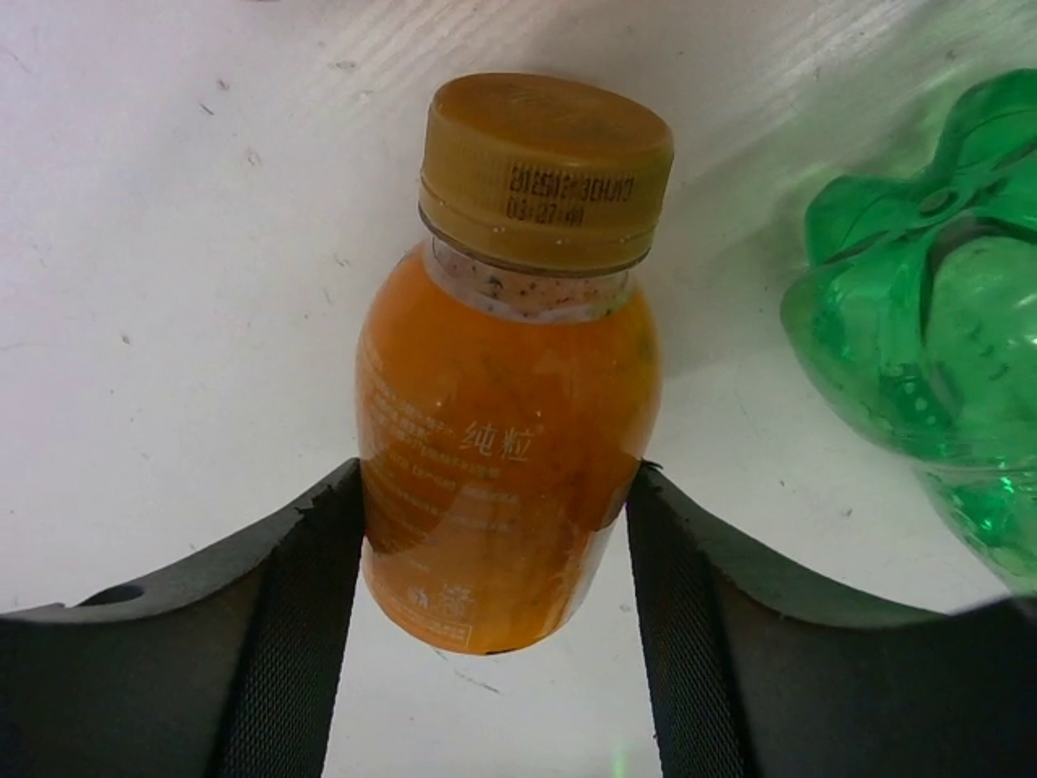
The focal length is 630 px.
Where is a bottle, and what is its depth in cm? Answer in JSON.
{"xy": [509, 373], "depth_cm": 10.2}
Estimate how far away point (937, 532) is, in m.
0.18
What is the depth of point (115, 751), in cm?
6.2
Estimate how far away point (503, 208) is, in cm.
9.2
